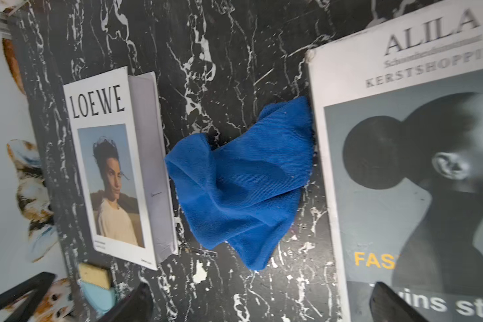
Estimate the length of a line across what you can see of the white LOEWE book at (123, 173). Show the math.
Real size ≈ 26.6 cm
Opposite edges: (107, 72), (138, 263)
Size in the image = √((138 − 107)² + (263 − 72)²) = 193 px
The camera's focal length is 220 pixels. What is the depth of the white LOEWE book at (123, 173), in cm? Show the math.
Depth = focal length × real size / size in the image = 220 × 26.6 / 193 = 30.3 cm
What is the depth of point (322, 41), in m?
0.22
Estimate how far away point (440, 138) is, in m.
0.16
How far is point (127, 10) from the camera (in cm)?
33.0
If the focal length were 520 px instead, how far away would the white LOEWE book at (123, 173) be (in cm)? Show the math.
Depth = focal length × real size / size in the image = 520 × 26.6 / 193 = 71.7 cm
